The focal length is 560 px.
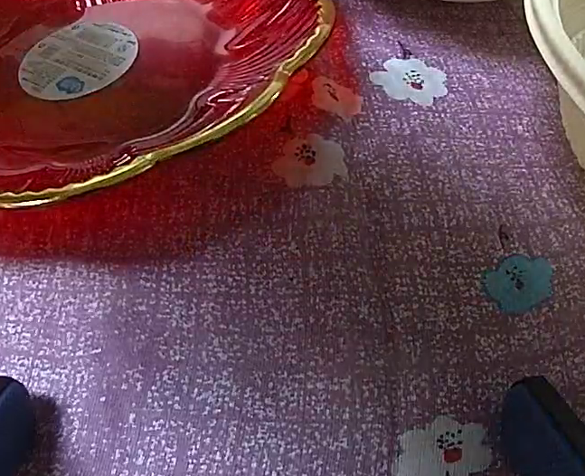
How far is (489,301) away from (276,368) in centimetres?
5.3

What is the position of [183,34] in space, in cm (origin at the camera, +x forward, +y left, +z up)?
(17.5, 3.6, 6.8)

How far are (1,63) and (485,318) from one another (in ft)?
0.568

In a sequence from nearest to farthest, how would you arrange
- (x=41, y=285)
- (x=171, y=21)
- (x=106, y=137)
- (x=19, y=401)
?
1. (x=19, y=401)
2. (x=41, y=285)
3. (x=106, y=137)
4. (x=171, y=21)

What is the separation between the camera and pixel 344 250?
0.133 metres

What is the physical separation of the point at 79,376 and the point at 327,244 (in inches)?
2.58

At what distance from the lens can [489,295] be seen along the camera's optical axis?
0.127 metres

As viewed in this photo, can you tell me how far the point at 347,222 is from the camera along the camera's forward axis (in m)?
0.138

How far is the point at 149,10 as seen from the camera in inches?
7.28

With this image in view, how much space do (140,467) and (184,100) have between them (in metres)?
0.102

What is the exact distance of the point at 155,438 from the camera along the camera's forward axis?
0.106 m

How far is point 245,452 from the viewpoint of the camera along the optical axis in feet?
0.347

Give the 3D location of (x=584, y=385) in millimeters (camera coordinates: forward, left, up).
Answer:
(114, -68, -35)

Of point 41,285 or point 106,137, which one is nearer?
point 41,285

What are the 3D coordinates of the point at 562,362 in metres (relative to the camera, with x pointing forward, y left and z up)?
(0.118, -0.064, -0.029)

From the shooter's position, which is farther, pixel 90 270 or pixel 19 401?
pixel 90 270

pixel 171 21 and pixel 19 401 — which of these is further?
pixel 171 21

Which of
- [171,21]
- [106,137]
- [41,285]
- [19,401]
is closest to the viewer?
[19,401]

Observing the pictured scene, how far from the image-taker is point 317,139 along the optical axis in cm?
15.2

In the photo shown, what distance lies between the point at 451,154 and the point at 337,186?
0.036 metres

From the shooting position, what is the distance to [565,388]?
0.114m

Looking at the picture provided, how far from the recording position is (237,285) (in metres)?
0.127
